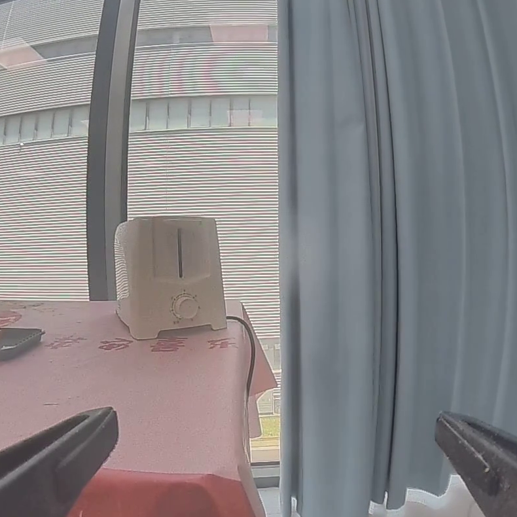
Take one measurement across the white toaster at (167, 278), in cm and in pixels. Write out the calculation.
Real size ≈ 15.2 cm
Opposite edges: (161, 216), (173, 329)
Size in pixels = √((173 - 161)² + (329 - 216)²) = 114 px
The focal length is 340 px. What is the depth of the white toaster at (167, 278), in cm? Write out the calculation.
Depth = focal length · real size / size in pixels = 340 · 15.2 / 114 = 45.3 cm
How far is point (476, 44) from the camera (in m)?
0.91
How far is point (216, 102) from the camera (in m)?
1.05
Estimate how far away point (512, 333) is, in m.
0.96
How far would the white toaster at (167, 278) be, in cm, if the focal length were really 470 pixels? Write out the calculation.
Depth = focal length · real size / size in pixels = 470 · 15.2 / 114 = 62.7 cm
